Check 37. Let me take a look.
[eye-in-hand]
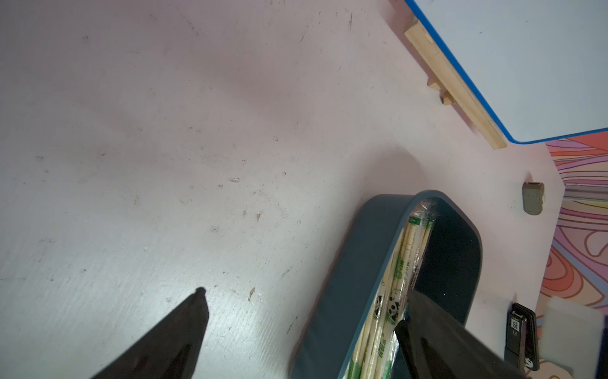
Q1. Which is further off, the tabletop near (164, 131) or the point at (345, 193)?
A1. the point at (345, 193)

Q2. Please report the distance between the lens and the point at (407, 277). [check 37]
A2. 229 mm

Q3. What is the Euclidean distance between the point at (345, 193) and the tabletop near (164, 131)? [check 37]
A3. 162 mm

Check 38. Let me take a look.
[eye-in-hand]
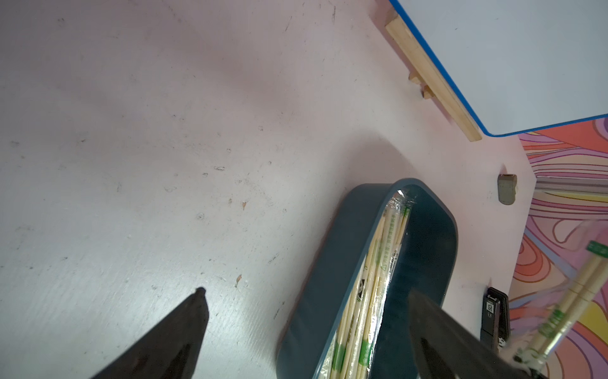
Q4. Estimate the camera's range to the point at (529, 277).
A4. 640 mm

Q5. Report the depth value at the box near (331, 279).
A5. 190 mm

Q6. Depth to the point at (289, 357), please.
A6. 189 mm

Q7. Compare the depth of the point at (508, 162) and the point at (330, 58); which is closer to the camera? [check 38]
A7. the point at (330, 58)

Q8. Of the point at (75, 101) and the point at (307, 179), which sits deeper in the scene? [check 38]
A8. the point at (307, 179)

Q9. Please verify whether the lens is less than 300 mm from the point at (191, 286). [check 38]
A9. yep

